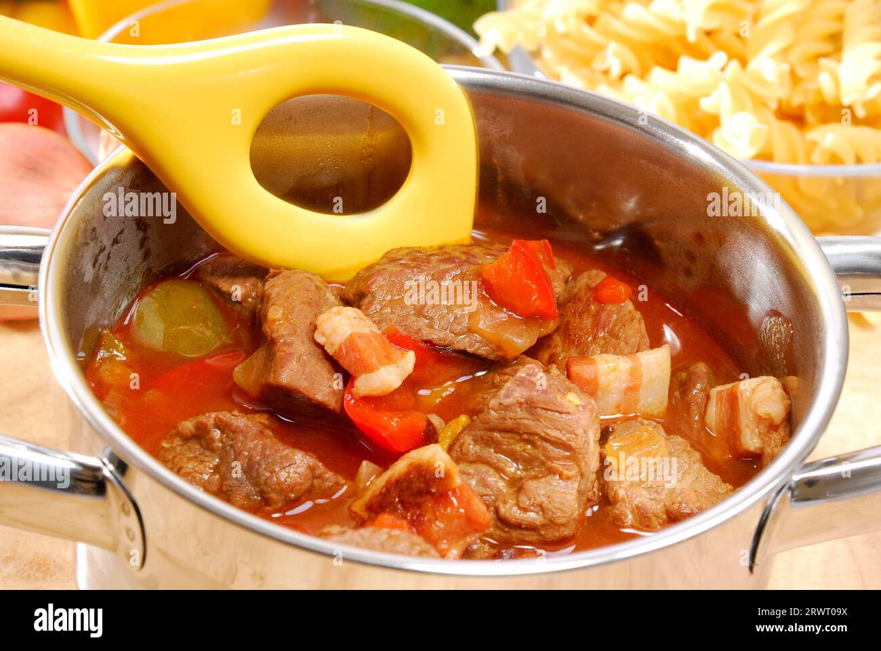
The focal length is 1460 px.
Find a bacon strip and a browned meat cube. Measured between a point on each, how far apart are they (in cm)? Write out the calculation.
Bacon strip: pixel (625, 381), depth ≈ 35.0 cm
Browned meat cube: pixel (446, 299), depth ≈ 35.9 cm
Offset across the image ≈ 4.7 cm
Depth offset = 35.9 - 35.0 = 0.9 cm
Total distance = √(offset across the image² + depth offset²) = √(4.7² + 0.9²) = 4.8 cm
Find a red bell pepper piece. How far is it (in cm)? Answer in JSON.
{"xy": [386, 424], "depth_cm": 33.4}
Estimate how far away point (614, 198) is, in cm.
39.0
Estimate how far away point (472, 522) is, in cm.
31.0
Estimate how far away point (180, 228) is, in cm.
38.0
